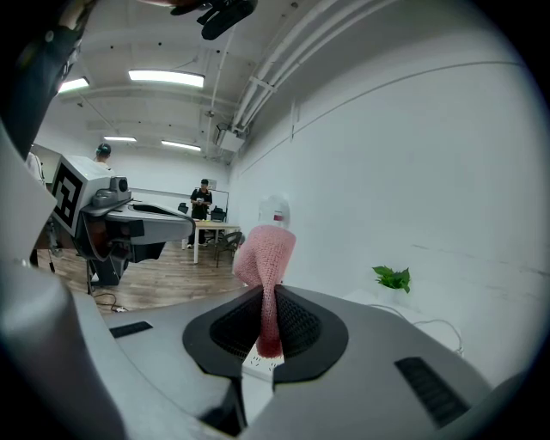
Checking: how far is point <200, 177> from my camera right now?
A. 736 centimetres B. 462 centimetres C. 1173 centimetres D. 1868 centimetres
B. 462 centimetres

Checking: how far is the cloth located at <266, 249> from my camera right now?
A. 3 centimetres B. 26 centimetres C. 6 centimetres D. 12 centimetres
D. 12 centimetres

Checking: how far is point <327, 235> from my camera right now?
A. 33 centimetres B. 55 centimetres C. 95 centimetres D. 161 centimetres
C. 95 centimetres

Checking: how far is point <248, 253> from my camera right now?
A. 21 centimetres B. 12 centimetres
B. 12 centimetres

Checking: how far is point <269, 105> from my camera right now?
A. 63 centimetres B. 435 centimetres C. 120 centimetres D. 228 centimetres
D. 228 centimetres

